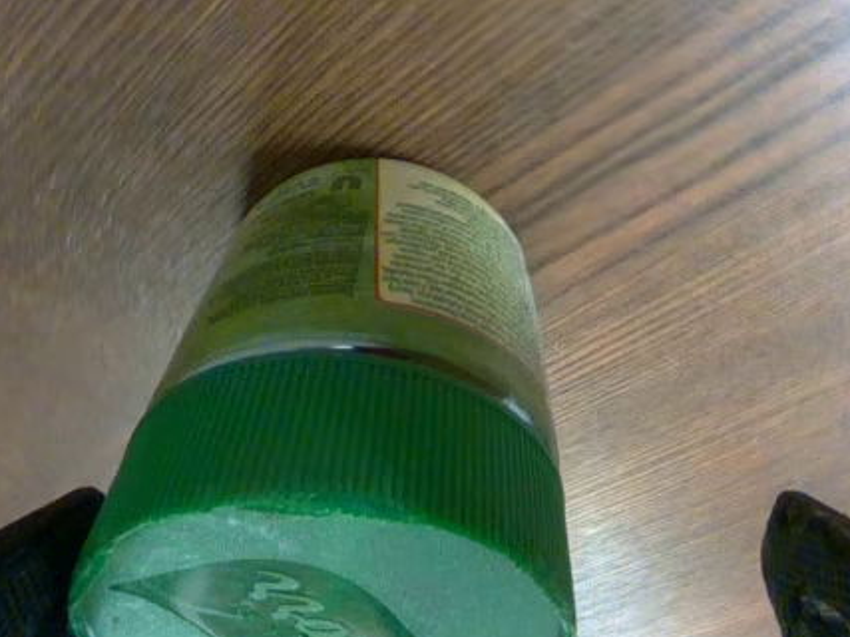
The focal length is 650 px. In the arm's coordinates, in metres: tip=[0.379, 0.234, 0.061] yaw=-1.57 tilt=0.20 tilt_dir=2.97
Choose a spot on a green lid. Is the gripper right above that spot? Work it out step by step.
Green lid: at (333, 518)
Going straight down, the gripper lands at: (444, 271)
Gap right in the image ≈ -0.010 m
Gap up in the image ≈ 0.023 m, ignoring height (the point only appears below the landing spot because of the viewpoint)
Image right, in the arm's axes = (cos(yaw), sin(yaw)) = (cos(-1.57), sin(-1.57)) = (0.001, -1.000)
Image up, in the arm's axes = (-sin(yaw), cos(yaw)) = (1.000, 0.001)
Move = gap right × image right + gap up × image up = -0.010 × (0.001, -1.000) + 0.023 × (1.000, 0.001) = (0.023, 0.010) m
Target = tip + move = (0.379, 0.234) + (0.023, 0.010) = (0.402, 0.244) m
Length of the move = √(0.023² + 0.010²) = 0.025 m
Lined up (within 0.02 m)? 0.025 ≥ 0.02, so no
